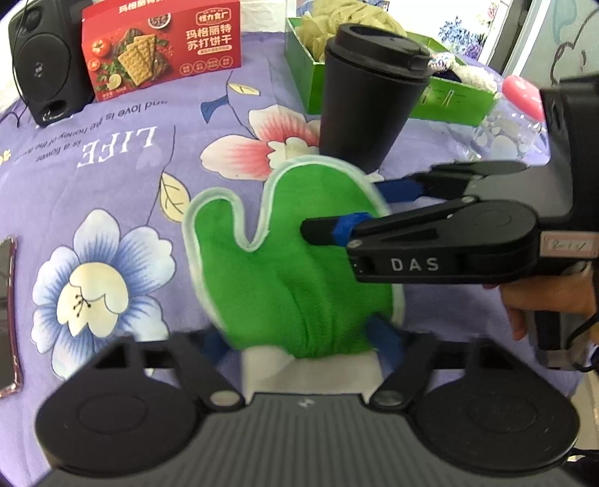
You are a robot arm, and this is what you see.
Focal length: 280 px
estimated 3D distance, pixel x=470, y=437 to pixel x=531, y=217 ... 8.6 centimetres
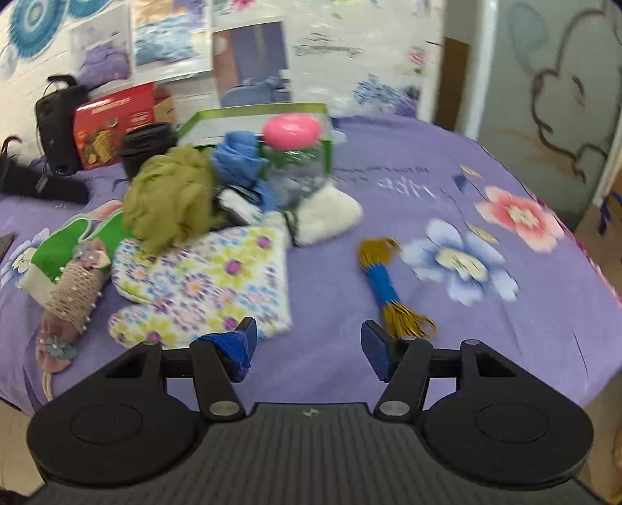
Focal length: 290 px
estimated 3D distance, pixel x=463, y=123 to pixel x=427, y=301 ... 61.4 centimetres
